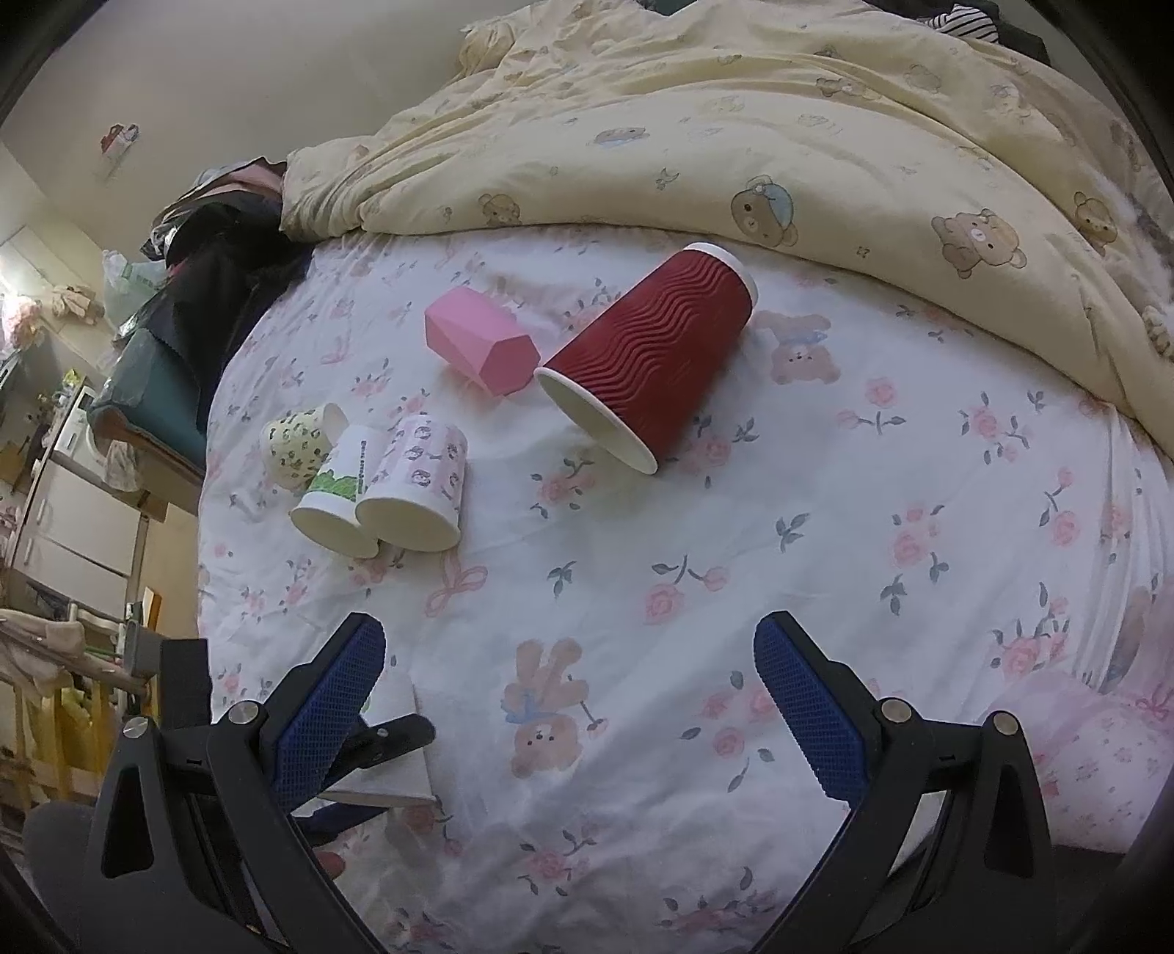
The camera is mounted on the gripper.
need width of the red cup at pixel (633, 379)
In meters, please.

Somewhere near 0.070 meters.

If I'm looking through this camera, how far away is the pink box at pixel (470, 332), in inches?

Close to 12.3 inches.

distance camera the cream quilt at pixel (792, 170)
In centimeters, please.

It's 22.8 centimeters away.

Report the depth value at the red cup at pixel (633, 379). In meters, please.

I'd say 0.212 meters.

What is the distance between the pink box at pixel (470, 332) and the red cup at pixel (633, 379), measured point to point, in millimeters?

Looks like 157 millimeters.

